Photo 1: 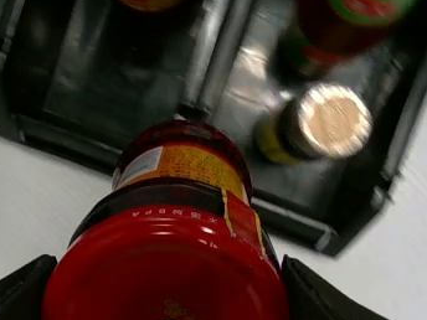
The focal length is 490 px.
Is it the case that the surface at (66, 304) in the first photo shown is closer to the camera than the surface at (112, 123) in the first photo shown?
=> yes
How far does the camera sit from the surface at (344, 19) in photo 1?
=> Its depth is about 225mm.
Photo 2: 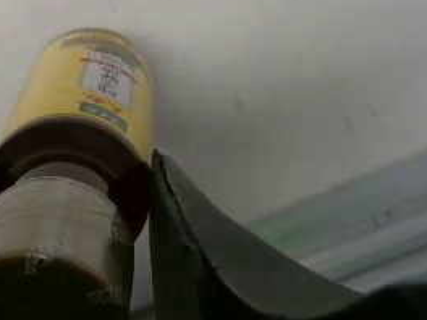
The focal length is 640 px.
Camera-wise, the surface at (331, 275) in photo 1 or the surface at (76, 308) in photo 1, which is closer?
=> It's the surface at (76, 308) in photo 1.
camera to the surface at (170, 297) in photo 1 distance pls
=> I'd say 116mm.
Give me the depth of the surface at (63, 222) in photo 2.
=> The depth is 103mm.
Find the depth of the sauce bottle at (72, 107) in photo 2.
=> Depth: 145mm.
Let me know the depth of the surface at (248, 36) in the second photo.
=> 260mm.
